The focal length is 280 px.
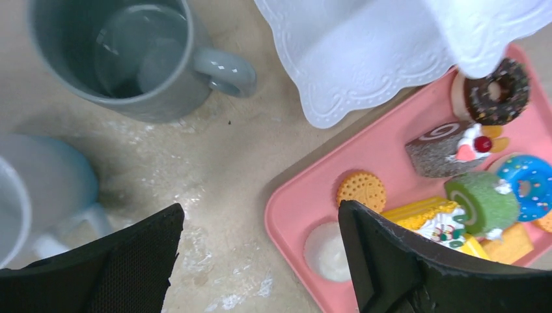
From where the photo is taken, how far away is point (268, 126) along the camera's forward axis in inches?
10.18

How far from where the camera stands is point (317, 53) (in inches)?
10.03

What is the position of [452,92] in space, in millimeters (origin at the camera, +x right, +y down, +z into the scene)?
(169, -65, 271)

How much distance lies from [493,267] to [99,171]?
27.4 centimetres

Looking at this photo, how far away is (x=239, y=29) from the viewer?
24.9 centimetres

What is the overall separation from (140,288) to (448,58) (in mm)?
301

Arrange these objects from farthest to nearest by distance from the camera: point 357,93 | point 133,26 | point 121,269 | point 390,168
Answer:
point 390,168 > point 357,93 > point 133,26 > point 121,269

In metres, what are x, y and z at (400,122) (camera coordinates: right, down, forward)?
(0.118, -0.036, 0.275)

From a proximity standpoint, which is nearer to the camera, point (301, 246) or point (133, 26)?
point (133, 26)

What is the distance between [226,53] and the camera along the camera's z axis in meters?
0.178

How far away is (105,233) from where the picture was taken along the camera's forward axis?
21.2 cm

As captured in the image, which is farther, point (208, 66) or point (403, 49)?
point (403, 49)

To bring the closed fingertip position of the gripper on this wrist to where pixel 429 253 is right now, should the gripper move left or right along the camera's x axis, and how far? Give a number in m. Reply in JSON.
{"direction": "right", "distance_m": 0.049}

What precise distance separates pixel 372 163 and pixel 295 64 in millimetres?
119

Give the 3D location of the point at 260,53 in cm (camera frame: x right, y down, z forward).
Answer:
(-1.8, -9.6, 25.3)

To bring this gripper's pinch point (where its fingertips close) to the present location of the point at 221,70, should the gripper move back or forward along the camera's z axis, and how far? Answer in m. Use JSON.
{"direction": "forward", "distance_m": 0.029}

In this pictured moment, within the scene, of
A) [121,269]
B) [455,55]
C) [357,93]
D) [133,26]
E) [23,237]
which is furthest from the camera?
[357,93]

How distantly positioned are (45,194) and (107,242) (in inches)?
4.61

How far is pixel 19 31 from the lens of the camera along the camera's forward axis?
22.6 centimetres

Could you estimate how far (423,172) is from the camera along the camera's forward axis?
10.28 inches

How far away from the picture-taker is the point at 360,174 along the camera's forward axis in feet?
0.859

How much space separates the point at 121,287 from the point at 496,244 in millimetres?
341

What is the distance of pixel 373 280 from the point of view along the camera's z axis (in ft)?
0.344

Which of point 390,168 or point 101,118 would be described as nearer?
point 101,118

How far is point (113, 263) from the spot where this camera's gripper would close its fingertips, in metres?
0.078

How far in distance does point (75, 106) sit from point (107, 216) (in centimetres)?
9.9

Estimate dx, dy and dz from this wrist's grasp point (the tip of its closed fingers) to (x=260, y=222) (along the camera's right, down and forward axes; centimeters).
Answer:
(-1.1, 3.5, 11.6)
